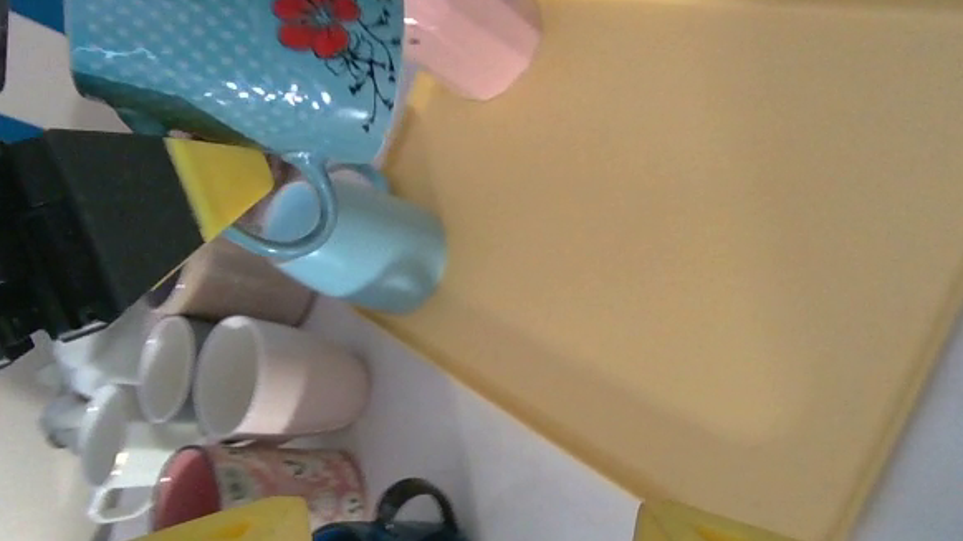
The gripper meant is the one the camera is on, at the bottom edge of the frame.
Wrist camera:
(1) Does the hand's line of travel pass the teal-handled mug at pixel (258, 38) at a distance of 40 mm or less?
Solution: No.
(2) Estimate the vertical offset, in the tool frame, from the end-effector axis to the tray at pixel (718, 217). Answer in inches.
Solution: 1.7 in down.
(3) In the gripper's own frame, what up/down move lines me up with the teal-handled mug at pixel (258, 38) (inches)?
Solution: 2.1 in up.
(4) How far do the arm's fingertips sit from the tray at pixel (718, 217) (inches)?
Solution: Roughly 11.2 in.
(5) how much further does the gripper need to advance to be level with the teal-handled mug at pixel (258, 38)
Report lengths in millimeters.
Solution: Roughly 150 mm.
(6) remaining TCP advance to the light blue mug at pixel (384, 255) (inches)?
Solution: Roughly 12.5 in.
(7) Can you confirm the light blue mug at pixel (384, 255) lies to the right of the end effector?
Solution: No.
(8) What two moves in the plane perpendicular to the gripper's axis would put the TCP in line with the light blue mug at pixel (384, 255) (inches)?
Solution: 2.2 in left; 3.7 in down.
